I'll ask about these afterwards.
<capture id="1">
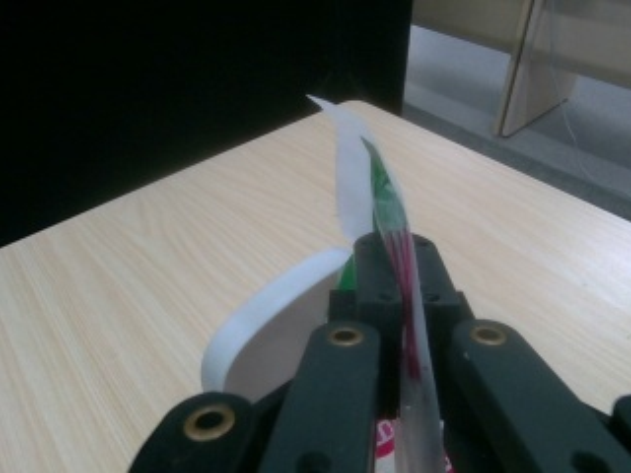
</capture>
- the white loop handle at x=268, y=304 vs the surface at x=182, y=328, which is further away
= surface at x=182, y=328
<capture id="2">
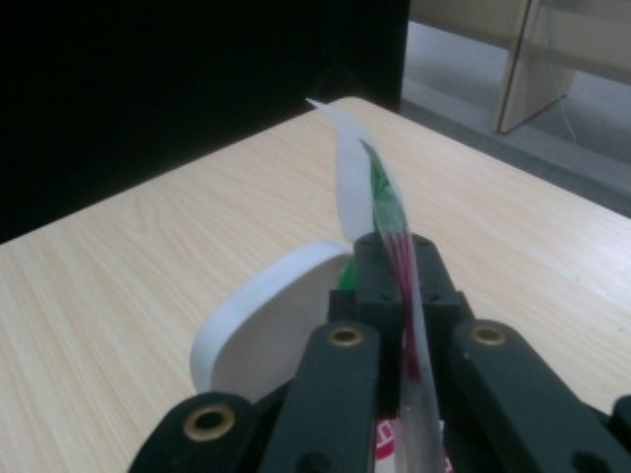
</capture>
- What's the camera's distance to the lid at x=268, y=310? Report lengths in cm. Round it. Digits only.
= 13
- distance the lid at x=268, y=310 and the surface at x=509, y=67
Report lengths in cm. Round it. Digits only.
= 182
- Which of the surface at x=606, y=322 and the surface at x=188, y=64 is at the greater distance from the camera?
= surface at x=188, y=64
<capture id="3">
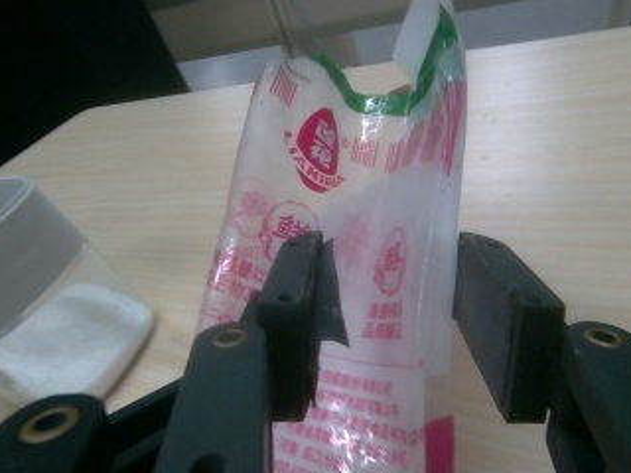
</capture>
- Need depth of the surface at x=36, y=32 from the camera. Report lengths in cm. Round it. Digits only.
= 119
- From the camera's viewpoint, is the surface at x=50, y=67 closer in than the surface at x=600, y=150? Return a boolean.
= False
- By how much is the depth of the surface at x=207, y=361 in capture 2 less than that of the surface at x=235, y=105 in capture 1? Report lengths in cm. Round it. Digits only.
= 100
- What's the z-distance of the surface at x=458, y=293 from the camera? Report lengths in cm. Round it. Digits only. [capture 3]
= 9
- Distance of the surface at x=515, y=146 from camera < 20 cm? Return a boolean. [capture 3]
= False
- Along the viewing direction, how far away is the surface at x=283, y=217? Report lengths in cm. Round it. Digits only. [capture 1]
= 44
